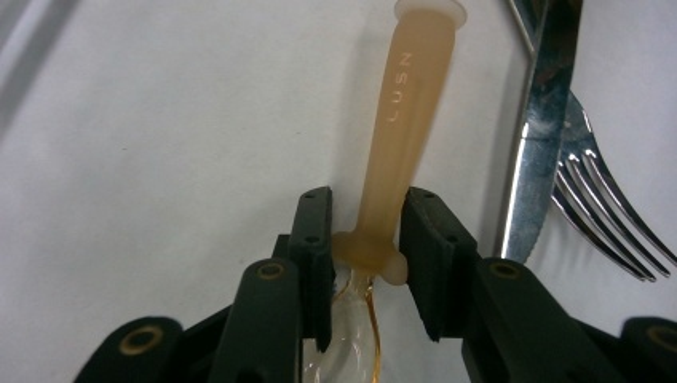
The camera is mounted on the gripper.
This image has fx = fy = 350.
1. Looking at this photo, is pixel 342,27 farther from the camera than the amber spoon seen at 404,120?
yes
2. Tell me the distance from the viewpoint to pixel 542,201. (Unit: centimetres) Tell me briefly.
That's 11.2 cm.
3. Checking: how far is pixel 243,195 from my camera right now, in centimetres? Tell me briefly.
Somewhere near 11.1 cm.
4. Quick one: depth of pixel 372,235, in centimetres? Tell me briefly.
Roughly 9.0 cm from the viewpoint.
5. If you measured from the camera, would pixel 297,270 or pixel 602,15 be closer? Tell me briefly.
Pixel 297,270.
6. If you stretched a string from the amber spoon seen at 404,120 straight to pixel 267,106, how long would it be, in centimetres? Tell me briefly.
Approximately 4.7 cm.
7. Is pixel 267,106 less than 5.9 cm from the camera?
no
